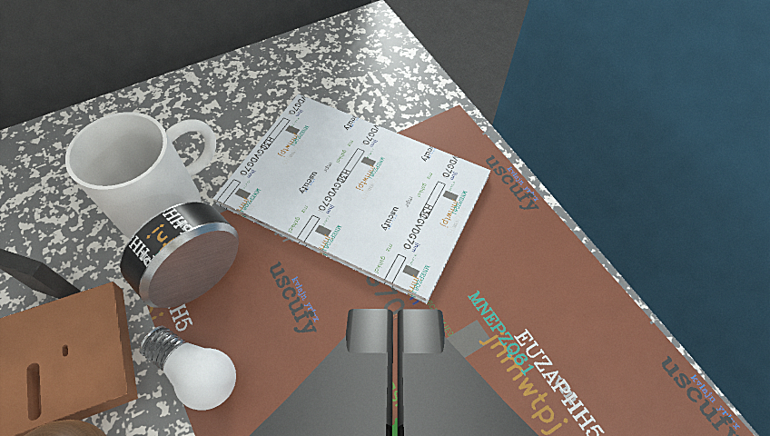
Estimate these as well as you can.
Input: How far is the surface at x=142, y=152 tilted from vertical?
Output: 0°
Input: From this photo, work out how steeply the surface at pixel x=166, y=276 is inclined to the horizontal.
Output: 90°
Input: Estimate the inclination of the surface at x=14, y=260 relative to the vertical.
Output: 90°
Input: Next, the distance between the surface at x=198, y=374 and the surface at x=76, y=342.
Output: 11 centimeters
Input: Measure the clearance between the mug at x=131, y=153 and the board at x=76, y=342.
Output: 4 centimeters
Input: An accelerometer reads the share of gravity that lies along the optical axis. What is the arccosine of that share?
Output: 31°
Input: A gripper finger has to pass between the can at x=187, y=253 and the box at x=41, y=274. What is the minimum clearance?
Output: 6 centimeters
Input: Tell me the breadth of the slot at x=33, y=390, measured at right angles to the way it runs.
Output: 1 centimeter
